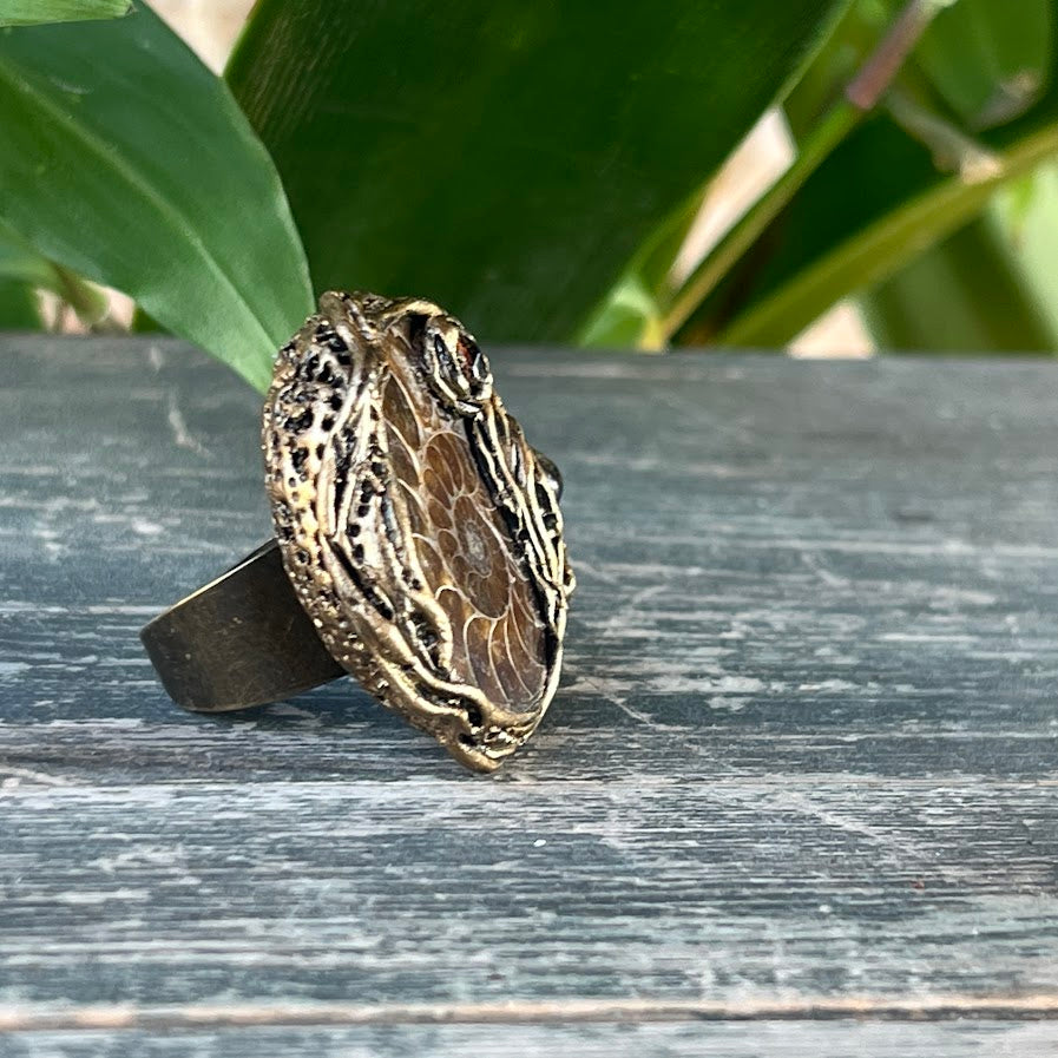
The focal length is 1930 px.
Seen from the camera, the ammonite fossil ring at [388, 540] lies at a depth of 15.6cm.
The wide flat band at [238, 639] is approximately 1.1cm in width.
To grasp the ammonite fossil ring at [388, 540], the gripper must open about 3.4cm.
